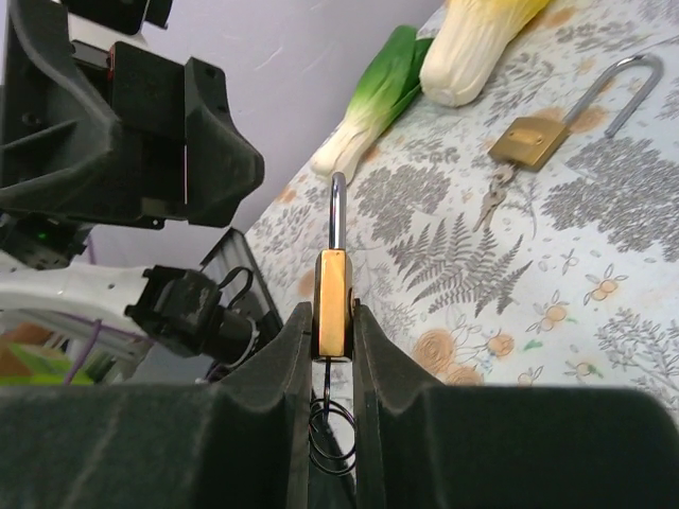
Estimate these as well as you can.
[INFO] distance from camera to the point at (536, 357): 28 centimetres.
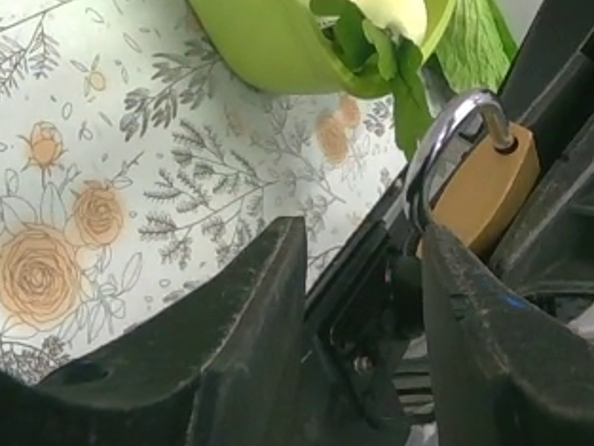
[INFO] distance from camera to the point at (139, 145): 37 centimetres.
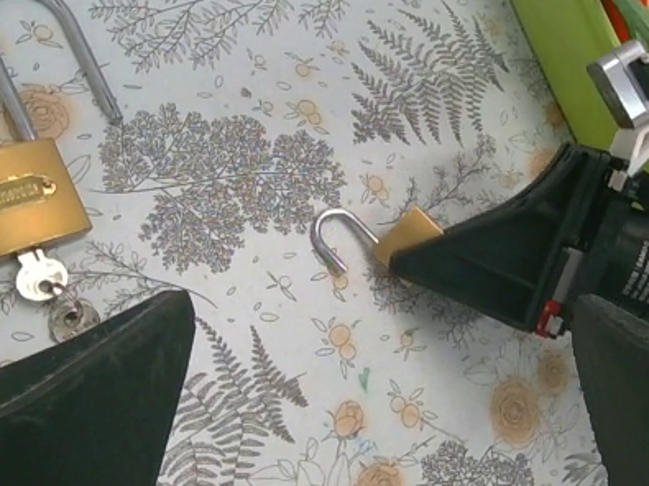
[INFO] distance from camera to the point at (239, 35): 37 centimetres.
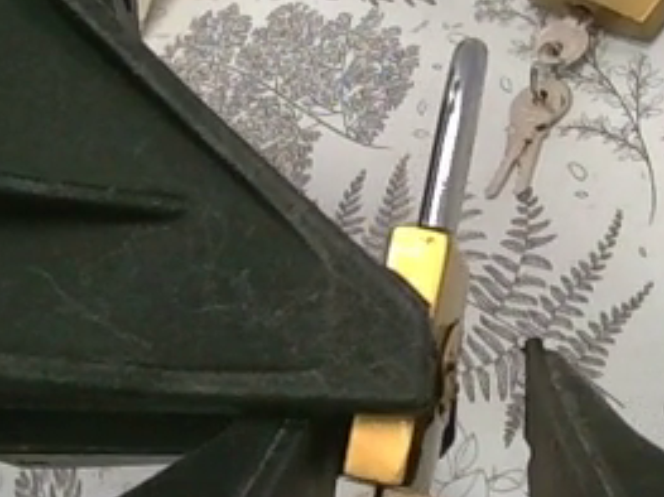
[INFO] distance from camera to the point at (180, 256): 12 centimetres.
